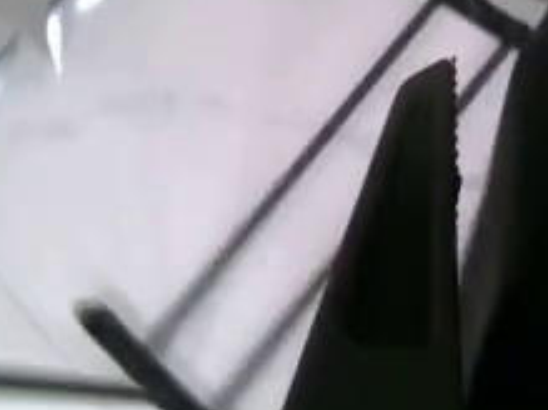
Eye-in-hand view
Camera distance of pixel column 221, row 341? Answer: 121 cm
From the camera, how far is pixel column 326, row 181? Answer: 122 cm
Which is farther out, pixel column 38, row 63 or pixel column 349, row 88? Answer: Pixel column 38, row 63
